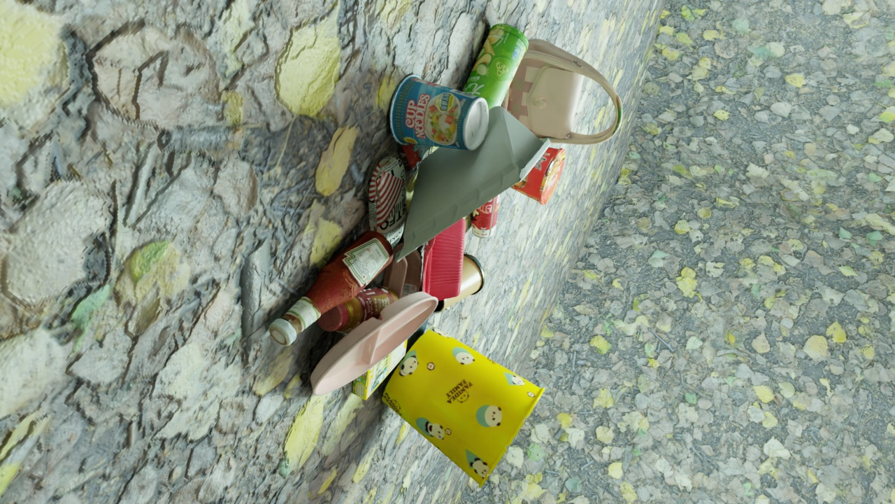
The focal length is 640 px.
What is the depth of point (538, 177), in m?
1.43
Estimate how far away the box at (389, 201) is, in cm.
91.7
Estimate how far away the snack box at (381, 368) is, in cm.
114.5
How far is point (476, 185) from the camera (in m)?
0.87
